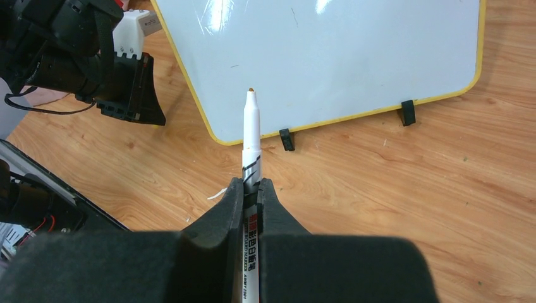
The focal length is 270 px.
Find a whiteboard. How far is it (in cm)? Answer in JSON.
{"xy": [335, 58], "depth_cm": 32.1}
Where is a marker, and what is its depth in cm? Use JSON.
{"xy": [251, 173], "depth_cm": 13.1}
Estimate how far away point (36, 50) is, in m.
0.269
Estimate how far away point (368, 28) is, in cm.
30.1
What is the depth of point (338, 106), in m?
0.351
